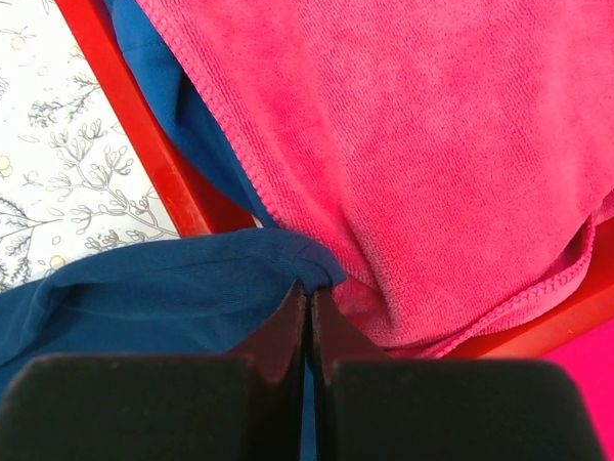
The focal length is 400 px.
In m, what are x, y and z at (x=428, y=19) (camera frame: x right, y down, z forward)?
(0.046, -0.080, 0.152)

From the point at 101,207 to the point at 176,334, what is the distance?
3.73 inches

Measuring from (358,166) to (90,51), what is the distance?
0.395ft

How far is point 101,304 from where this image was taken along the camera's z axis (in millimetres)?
216

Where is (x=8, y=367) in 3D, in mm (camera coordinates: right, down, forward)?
(-178, 82, 239)

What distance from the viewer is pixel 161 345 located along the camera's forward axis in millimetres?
214

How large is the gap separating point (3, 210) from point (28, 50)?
98mm

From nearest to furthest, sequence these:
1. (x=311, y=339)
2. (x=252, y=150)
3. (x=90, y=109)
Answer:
(x=311, y=339)
(x=252, y=150)
(x=90, y=109)

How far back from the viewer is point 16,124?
0.807ft

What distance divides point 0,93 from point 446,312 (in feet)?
0.927

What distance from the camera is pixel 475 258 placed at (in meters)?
0.157

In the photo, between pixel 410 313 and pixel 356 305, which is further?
pixel 356 305

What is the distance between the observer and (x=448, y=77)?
5.99 inches

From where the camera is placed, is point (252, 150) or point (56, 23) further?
point (56, 23)

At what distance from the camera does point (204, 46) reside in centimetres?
14.6

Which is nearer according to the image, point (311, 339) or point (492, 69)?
point (311, 339)

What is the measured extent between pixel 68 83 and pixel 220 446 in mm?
277

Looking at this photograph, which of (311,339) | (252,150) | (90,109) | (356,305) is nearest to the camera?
(311,339)

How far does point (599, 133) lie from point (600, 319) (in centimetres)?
8.0

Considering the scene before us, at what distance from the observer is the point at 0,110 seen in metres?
0.246

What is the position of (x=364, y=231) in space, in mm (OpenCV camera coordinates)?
(23, 0, 158)

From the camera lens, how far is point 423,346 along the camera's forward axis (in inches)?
6.74

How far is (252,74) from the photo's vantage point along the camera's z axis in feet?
0.549
